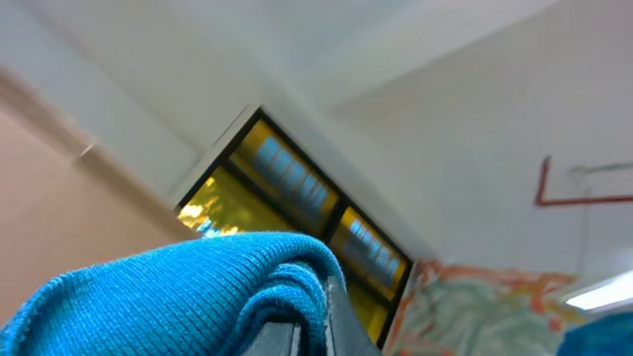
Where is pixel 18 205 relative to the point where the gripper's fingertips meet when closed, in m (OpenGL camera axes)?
(-0.364, 0.001, -0.293)

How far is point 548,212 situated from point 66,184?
291.7 centimetres

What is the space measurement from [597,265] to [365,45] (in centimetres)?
248.8

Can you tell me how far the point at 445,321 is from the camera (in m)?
3.02

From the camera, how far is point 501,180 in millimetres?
2436

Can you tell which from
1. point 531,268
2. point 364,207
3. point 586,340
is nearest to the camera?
point 586,340

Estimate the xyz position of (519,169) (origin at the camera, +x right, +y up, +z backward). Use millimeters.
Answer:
(1462, 66, -2299)

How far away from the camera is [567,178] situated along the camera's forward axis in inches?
85.92

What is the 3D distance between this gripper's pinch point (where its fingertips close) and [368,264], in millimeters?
3643

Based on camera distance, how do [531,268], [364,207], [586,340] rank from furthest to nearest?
[364,207], [531,268], [586,340]

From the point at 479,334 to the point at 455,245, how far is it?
83.6cm

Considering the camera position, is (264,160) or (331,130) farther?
(264,160)

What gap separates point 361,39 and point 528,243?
7.259 feet

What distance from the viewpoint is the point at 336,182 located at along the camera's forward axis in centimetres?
344.3

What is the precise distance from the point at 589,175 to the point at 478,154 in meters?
0.69

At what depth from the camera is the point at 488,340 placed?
2613mm

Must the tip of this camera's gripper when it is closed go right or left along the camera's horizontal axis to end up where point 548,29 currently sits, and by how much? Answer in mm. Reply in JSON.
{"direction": "right", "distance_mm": 1197}

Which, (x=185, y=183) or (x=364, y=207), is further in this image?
(x=364, y=207)

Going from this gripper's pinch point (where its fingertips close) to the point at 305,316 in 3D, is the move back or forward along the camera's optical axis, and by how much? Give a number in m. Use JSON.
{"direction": "back", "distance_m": 0.025}

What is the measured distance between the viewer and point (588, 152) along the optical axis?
2002 mm

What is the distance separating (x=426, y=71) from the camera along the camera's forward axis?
2.11 m

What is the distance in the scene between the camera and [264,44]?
8.380ft

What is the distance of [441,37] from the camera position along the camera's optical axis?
6.273ft

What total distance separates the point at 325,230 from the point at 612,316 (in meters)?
2.29

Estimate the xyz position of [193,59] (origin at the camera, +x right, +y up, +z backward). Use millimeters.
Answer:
(-1056, 1015, -2726)

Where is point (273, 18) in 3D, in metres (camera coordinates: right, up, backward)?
(-0.320, 1.177, -2.342)
